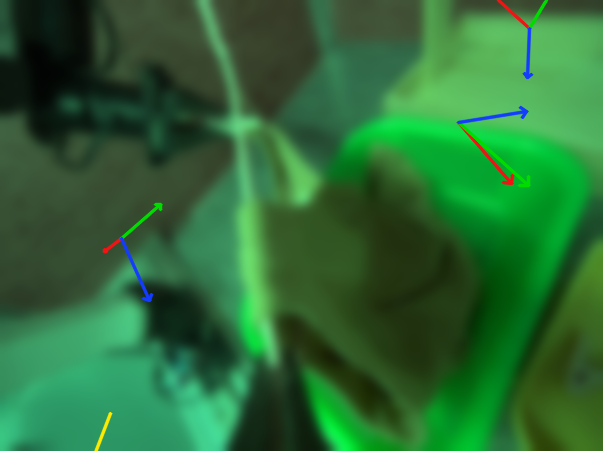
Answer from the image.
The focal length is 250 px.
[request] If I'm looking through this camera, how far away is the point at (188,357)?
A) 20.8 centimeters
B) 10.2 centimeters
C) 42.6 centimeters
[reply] C) 42.6 centimeters
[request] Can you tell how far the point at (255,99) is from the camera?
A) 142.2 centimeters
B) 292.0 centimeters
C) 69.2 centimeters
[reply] C) 69.2 centimeters
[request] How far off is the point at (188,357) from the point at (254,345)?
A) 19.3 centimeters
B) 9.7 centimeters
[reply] A) 19.3 centimeters
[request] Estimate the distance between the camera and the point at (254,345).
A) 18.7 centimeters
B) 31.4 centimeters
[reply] B) 31.4 centimeters
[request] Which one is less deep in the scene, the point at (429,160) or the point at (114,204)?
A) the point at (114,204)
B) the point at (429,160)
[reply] B) the point at (429,160)
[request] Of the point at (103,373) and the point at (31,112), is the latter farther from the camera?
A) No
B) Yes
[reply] A) No
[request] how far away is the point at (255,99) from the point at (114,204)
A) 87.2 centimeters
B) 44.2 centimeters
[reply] B) 44.2 centimeters
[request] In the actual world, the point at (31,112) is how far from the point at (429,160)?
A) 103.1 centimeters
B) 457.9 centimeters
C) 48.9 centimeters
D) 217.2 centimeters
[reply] C) 48.9 centimeters
